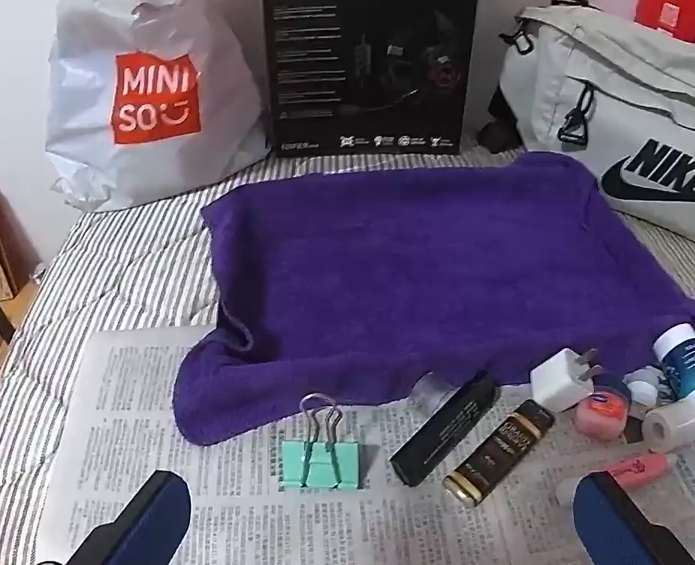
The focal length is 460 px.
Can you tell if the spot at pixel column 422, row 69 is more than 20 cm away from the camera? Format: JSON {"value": true}
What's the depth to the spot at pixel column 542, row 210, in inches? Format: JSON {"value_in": 16.0}
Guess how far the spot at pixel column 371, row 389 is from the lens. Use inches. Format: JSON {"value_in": 10.2}
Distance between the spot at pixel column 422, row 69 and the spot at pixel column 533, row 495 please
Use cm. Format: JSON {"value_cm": 40.4}
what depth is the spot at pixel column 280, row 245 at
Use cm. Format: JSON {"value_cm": 37.8}
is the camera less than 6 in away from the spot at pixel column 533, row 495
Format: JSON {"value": false}
